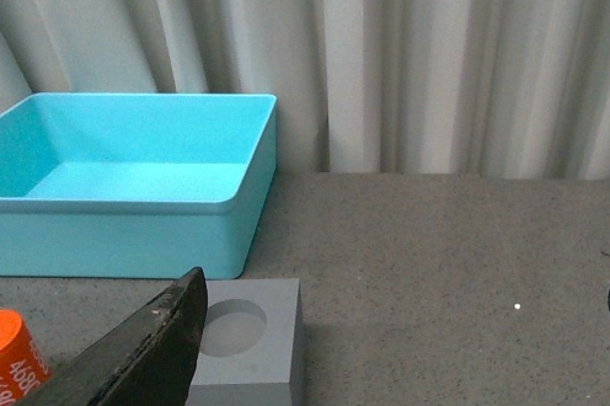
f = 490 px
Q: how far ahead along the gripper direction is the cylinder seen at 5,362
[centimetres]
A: 13 centimetres
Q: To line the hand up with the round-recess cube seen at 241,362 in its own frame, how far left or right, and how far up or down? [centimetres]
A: 8 centimetres to the left, 19 centimetres down
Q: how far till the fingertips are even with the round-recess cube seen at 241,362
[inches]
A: 5 inches
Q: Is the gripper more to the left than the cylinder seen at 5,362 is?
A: no
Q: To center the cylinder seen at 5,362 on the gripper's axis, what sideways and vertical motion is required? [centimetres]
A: 23 centimetres to the left, 19 centimetres down
